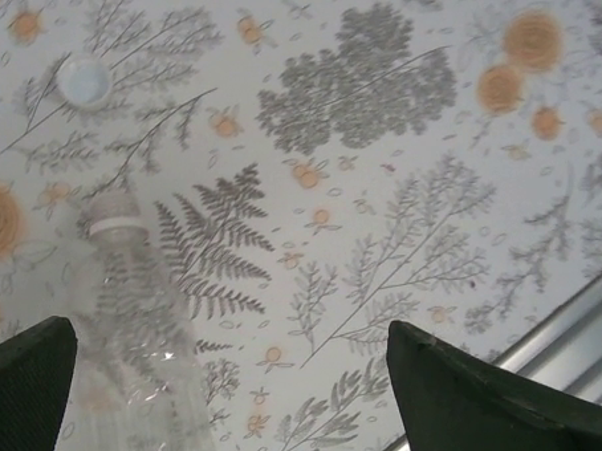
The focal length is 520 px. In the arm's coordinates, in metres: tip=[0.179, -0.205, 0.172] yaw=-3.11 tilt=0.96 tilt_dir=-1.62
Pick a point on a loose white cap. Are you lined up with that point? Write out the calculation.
Loose white cap: pixel (84, 80)
Going straight down, the gripper lands at: (202, 319)
Error right in the picture ≈ -0.072 m
Error up in the picture ≈ 0.143 m
Picture right, in the arm's axes = (cos(yaw), sin(yaw)) = (cos(-3.11), sin(-3.11)) = (-1.000, -0.032)
Picture up, in the arm's axes = (-sin(yaw), cos(yaw)) = (0.032, -1.000)
Move = error right × picture right + error up × picture up = -0.072 × (-1.000, -0.032) + 0.143 × (0.032, -1.000) = (0.077, -0.141) m
Goal = tip + move = (0.179, -0.205) + (0.077, -0.141) = (0.256, -0.346) m
Length of the move = √(0.077² + (-0.141)²) = 0.161 m
Lined up (within 0.02 m)? 0.161 ≥ 0.02, so no
